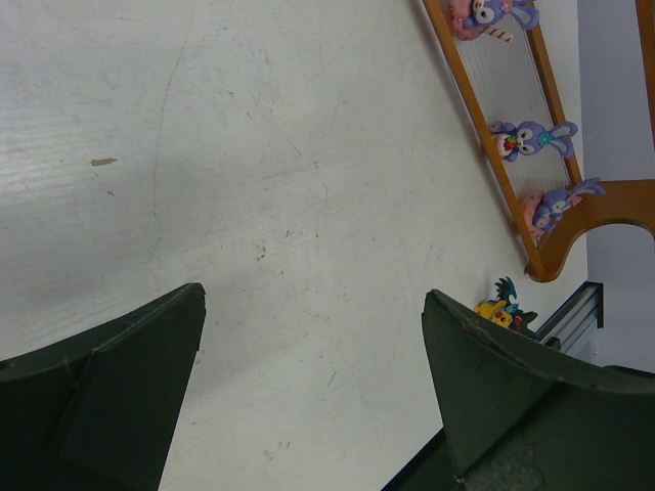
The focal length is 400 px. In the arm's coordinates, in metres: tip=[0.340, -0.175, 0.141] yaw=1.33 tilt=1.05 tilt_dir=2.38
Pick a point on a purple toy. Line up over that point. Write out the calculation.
Purple toy: at (526, 140)
Spot straight below the gripper: (184, 270)
Gap right in the picture ≈ 0.355 m
Gap up in the picture ≈ 0.126 m
Picture right, in the arm's axes = (cos(yaw), sin(yaw)) = (cos(1.33), sin(1.33)) = (0.238, 0.971)
Picture up, in the arm's axes = (-sin(yaw), cos(yaw)) = (-0.971, 0.238)
Move = gap right * picture right + gap up * picture up = 0.355 * (0.238, 0.971) + 0.126 * (-0.971, 0.238) = (-0.038, 0.375) m
Goal = tip + move = (0.340, -0.175) + (-0.038, 0.375) = (0.302, 0.200) m
Distance to move = sqrt((-0.038)^2 + 0.375^2) = 0.377 m
Lined up to begin with (within 0.02 m)? 0.377 >= 0.02, so no
